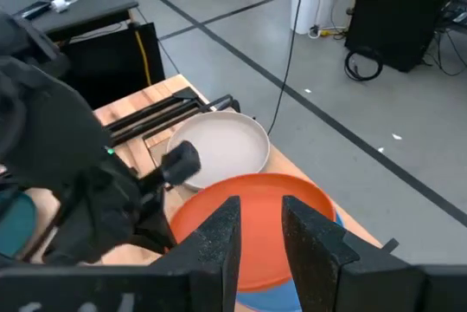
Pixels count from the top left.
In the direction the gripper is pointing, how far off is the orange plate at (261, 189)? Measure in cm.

30.4cm

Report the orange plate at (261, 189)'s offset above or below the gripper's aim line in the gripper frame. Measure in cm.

14.7cm down

